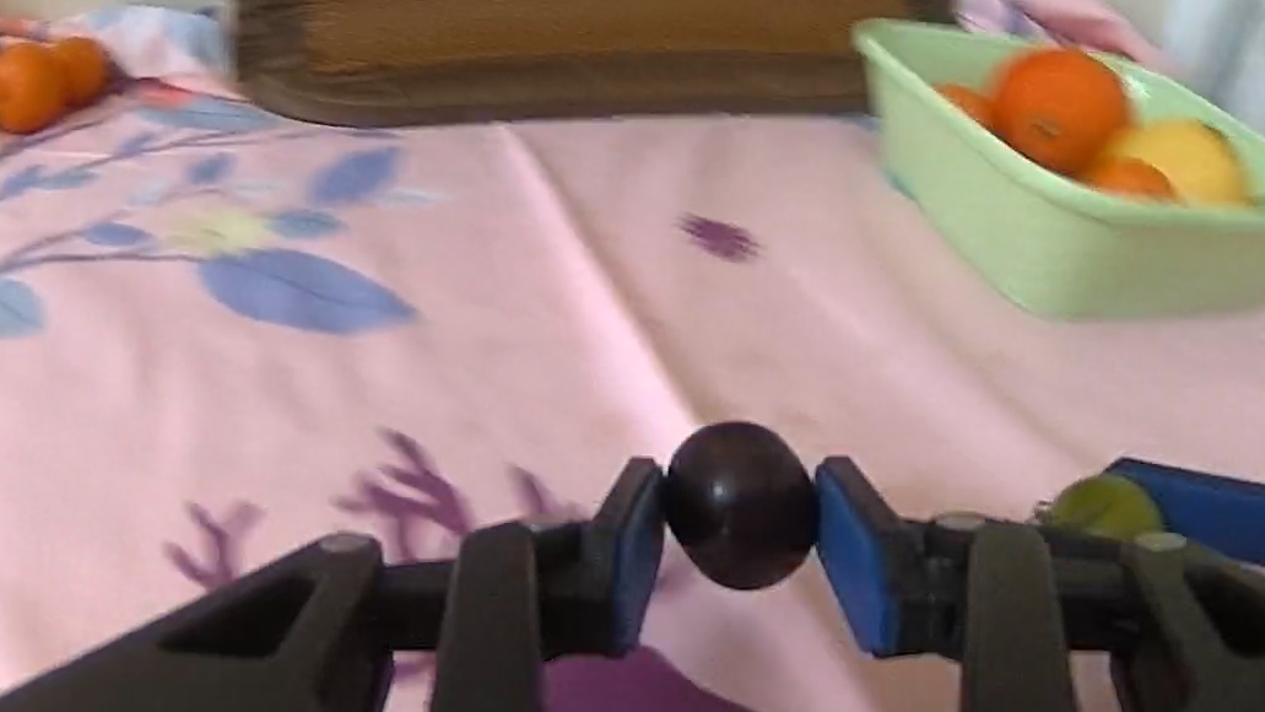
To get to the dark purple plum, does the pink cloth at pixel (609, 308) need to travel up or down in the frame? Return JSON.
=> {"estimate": "down"}
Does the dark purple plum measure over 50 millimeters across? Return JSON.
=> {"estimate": false}
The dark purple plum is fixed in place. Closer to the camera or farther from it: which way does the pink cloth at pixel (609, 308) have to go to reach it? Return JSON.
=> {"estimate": "closer"}
